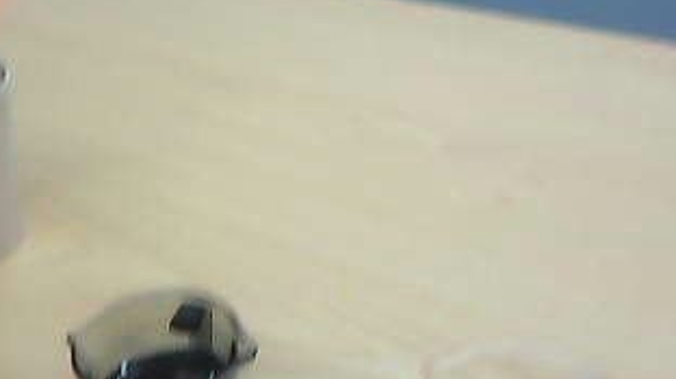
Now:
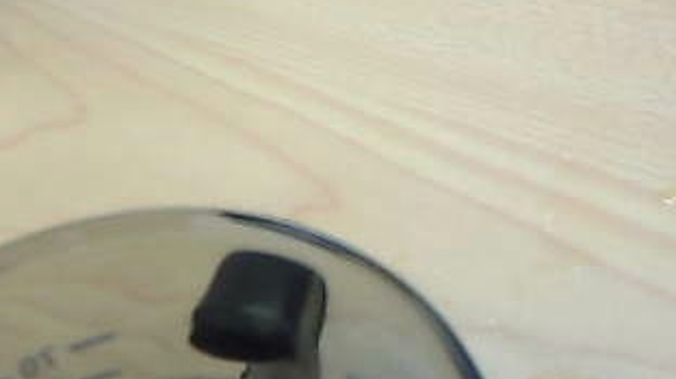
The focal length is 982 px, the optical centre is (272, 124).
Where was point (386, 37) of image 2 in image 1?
[232, 218]
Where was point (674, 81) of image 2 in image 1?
[348, 243]
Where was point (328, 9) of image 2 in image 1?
[206, 203]
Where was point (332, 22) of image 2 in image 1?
[208, 210]
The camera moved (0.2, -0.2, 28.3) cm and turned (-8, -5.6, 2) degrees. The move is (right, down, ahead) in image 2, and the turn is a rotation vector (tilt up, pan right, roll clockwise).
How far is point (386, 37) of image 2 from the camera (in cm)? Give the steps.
Same point in image 1: (232, 218)
Lens distortion: small
With the camera's turn undone = (232, 218) rotated by (8, 5.6, -2) degrees = (329, 80)
Parallax in x = 329 - 386 = -57 px
Pixels from centre = 329 - 272 = 57 px
Depth = (focal length * move right - pixels from centre * move ahead) / parallax = (982 * 0.2 - 57 * 28.3) / (-57) = (196.4 - 1613.1) / (-57) = -1416.7 / (-57) = 24.9 cm
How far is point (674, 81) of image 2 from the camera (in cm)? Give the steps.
Same point in image 1: (348, 243)
Lens distortion: small
With the camera's turn undone = (348, 243) rotated by (8, 5.6, -2) degrees = (447, 101)
Parallax in x = 447 - 674 = -227 px
Pixels from centre = 447 - 272 = 175 px
Depth = (focal length * move right - pixels from centre * move ahead) / parallax = (982 * 0.2 - 175 * 28.3) / (-227) = (196.4 - 4952.5) / (-227) = -4756.1 / (-227) = 21.0 cm
